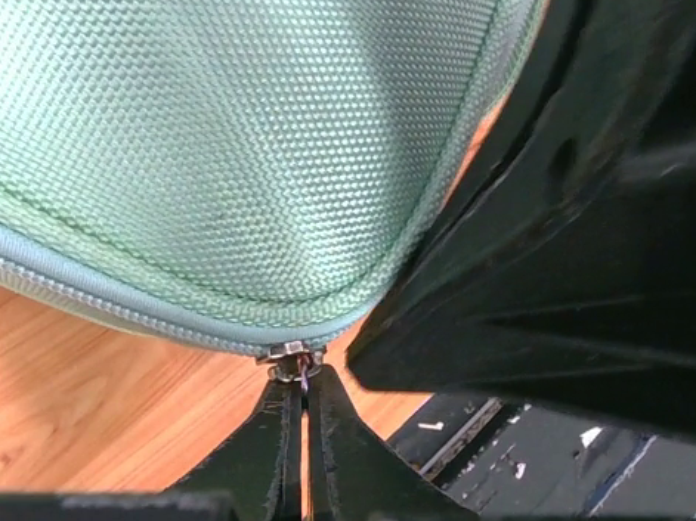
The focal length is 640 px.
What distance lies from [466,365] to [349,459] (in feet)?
0.153

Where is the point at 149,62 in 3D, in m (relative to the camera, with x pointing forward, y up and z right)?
(0.106, 0.033, -0.033)

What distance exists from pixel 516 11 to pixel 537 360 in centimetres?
7.2

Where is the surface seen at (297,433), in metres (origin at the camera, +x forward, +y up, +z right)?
(0.100, -0.028, -0.008)

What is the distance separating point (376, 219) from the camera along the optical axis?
0.408ft

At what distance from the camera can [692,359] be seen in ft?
0.330

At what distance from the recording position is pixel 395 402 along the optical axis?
237 millimetres

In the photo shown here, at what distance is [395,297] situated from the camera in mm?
126

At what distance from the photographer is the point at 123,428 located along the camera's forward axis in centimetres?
18.9

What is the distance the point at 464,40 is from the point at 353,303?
59 mm

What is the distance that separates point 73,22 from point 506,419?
0.225m

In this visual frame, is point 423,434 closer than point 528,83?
No

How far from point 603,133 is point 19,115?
0.277ft

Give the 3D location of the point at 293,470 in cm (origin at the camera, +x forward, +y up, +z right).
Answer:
(8.5, -2.9, -0.7)

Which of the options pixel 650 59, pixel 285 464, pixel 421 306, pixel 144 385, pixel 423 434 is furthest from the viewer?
pixel 423 434

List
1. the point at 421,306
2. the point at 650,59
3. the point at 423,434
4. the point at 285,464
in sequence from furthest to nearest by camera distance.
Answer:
the point at 423,434
the point at 421,306
the point at 285,464
the point at 650,59

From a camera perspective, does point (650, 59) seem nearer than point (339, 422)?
Yes

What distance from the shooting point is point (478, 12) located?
136 mm

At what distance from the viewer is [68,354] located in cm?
18.2

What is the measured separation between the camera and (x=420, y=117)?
0.129 m

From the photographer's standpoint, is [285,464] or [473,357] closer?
[285,464]

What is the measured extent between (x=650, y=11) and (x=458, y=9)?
74mm

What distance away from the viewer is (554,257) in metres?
0.102
